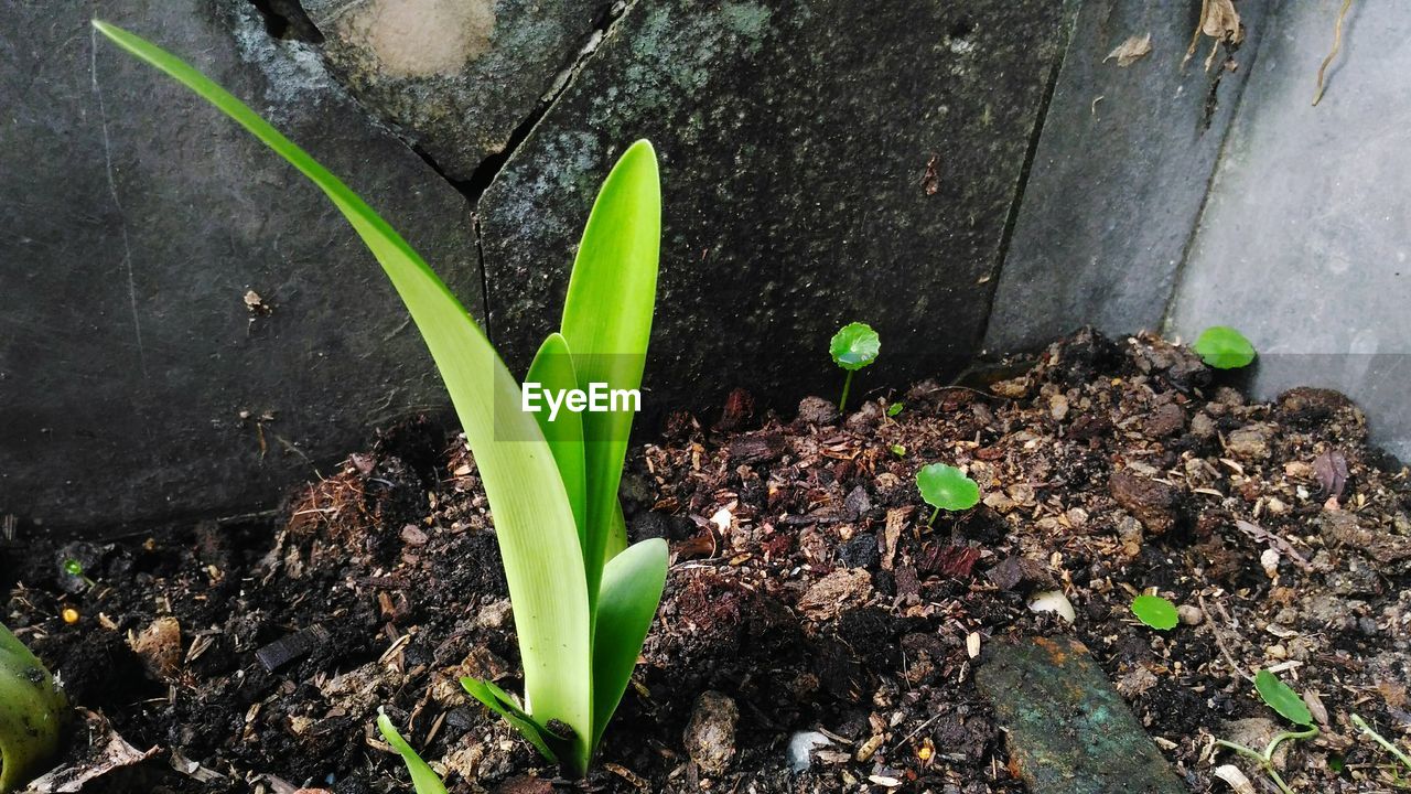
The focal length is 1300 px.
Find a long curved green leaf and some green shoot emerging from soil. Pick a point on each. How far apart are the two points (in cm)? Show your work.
Long curved green leaf: at (488, 432), depth ≈ 35.1 cm
Green shoot emerging from soil: at (534, 451), depth ≈ 34.6 cm
Difference in the image plane ≈ 1.4 cm
Depth difference = 35.1 − 34.6 = 0.5 cm
Straight-line distance = √(difference in the image plane² + depth difference²) = √(1.4² + 0.5²) = 1.5 cm
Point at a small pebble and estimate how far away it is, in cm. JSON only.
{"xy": [711, 732], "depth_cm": 44.5}
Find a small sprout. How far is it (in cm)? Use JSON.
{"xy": [854, 353], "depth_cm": 57.0}
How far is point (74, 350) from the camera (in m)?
0.496
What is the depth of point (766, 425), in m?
0.601
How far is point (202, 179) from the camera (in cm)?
47.8
